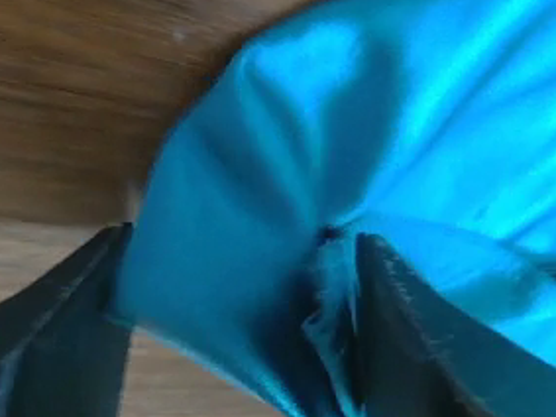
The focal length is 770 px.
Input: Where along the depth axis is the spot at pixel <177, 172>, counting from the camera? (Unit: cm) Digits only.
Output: 13.8
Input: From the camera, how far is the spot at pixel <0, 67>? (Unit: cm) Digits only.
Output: 12.3
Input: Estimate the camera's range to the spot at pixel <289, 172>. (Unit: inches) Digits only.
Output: 5.7
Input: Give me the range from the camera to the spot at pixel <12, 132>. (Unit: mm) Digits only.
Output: 133
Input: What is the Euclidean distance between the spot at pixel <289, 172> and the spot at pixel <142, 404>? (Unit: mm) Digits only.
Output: 93
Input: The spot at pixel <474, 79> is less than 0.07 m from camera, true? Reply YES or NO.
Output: NO
